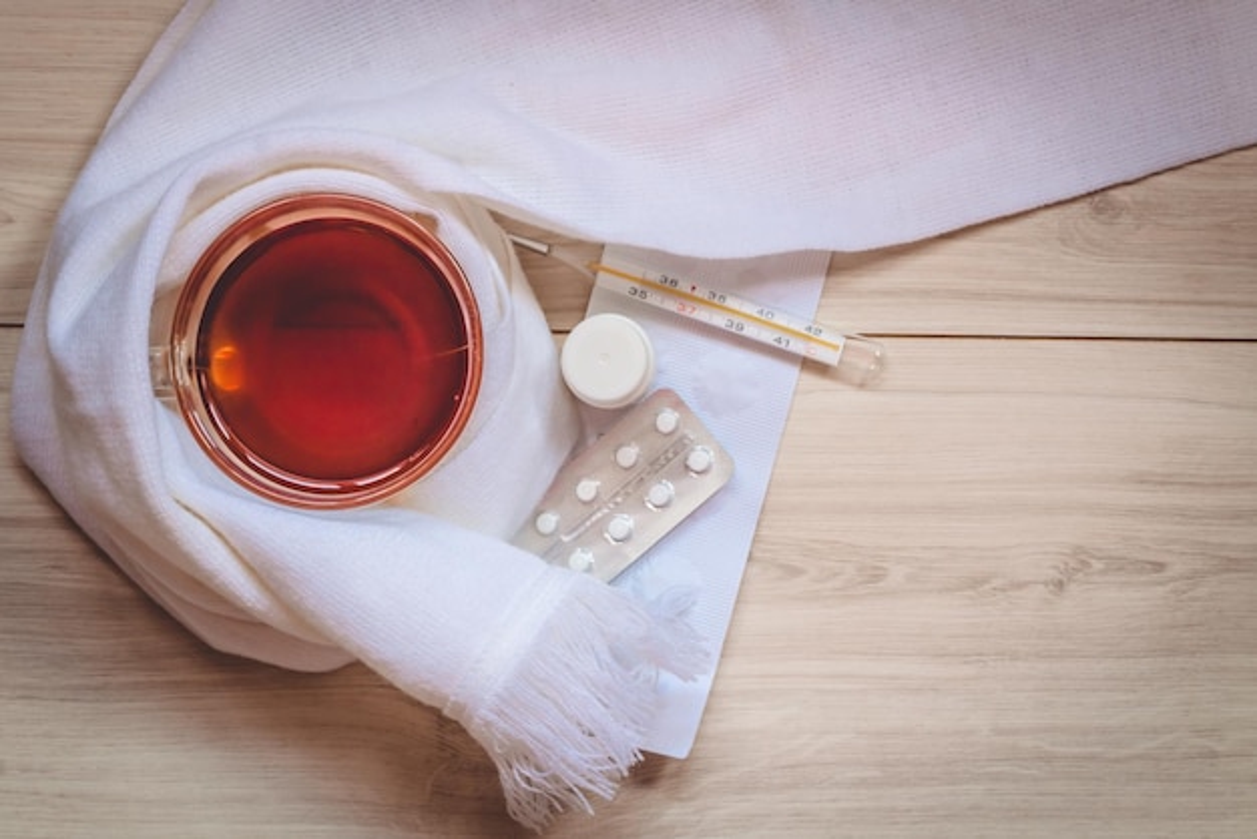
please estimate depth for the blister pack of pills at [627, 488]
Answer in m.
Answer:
I'd estimate 0.588 m.
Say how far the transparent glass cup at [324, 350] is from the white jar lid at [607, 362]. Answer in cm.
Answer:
It's about 9.1 cm.
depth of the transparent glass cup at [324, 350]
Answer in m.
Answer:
0.542 m.
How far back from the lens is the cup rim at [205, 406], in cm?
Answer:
About 53.1 cm.
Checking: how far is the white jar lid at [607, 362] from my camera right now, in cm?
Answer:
Roughly 58.1 cm from the viewpoint.
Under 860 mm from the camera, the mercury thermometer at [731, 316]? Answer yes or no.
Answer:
yes
